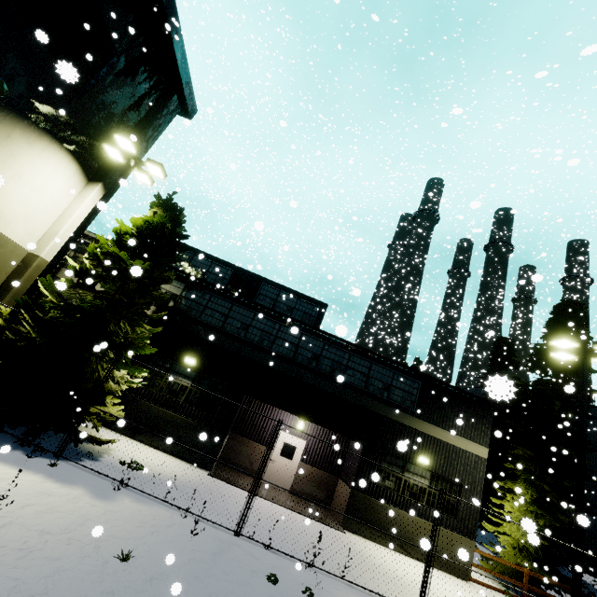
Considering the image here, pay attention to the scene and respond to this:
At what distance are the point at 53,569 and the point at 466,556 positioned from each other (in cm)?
596

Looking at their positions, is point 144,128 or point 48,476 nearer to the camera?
point 48,476

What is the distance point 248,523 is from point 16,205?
12957 mm

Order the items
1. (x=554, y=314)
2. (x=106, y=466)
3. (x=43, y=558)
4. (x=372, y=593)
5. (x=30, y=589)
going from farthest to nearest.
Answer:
(x=554, y=314), (x=106, y=466), (x=372, y=593), (x=43, y=558), (x=30, y=589)

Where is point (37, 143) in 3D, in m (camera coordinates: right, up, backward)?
(-8.73, 5.20, -9.99)

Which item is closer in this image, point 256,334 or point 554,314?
point 256,334

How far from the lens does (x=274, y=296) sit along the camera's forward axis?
19078mm

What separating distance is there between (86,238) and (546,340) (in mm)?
32335

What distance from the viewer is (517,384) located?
26.3 m

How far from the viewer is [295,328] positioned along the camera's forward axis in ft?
12.4

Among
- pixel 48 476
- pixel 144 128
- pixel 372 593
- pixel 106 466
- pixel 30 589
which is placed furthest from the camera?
pixel 144 128

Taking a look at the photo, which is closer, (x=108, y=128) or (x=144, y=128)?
(x=108, y=128)

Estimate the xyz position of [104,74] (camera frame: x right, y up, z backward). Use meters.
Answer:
(-7.37, 8.50, -11.31)

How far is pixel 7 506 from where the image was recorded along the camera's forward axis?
5480 millimetres

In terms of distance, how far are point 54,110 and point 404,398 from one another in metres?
18.4

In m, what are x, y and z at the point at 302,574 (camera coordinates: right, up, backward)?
(0.11, -6.97, -7.55)

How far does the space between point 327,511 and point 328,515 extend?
64 centimetres

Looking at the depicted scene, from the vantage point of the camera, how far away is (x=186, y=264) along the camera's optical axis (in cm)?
1897

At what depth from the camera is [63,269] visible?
14.7m

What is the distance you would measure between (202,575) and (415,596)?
7302 mm

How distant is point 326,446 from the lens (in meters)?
15.6

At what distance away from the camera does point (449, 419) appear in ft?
48.8

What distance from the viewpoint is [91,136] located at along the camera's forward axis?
38.9 ft
